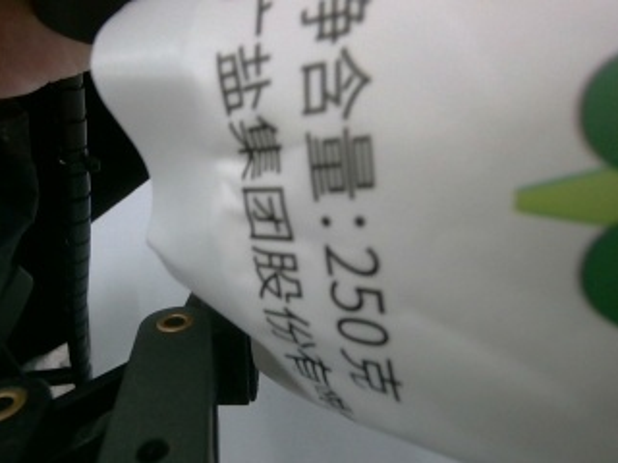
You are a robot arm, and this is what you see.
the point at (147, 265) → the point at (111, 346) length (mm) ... 64
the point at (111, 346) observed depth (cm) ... 26.7
